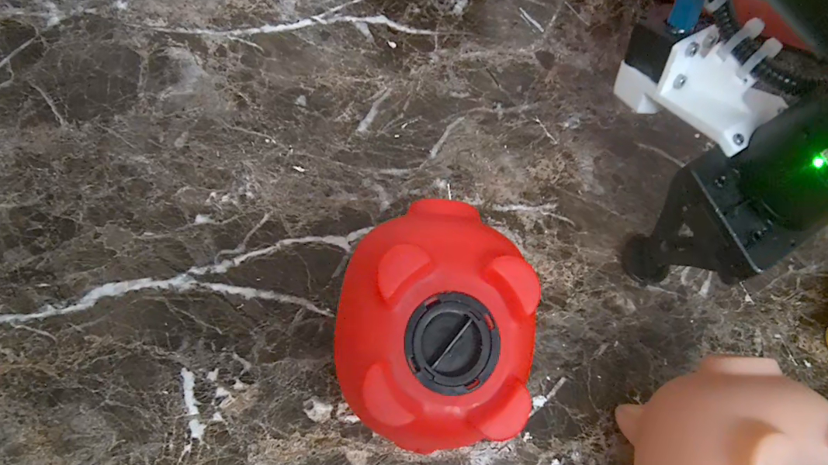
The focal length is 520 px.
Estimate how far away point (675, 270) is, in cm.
37.7
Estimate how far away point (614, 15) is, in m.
0.44
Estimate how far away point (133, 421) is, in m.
0.29
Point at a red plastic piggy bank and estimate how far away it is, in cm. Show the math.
Position in the image: (438, 308)
Opposite edges: (426, 453), (447, 200)
Size in pixels = √((447 − 426)² + (453 − 200)²) = 254 px
Physical size ≈ 11.6 cm
Distance from the camera = focal length × physical size ÷ size in pixels = 520 × 11.6 ÷ 254 = 23.7 cm
